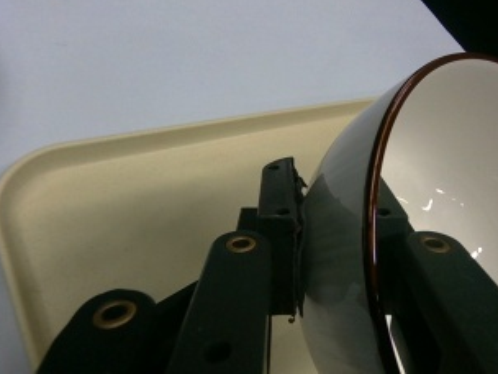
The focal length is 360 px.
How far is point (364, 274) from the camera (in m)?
0.072
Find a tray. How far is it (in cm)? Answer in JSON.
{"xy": [115, 205], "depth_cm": 17.9}
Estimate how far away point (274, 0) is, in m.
0.360
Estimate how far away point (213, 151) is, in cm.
22.2
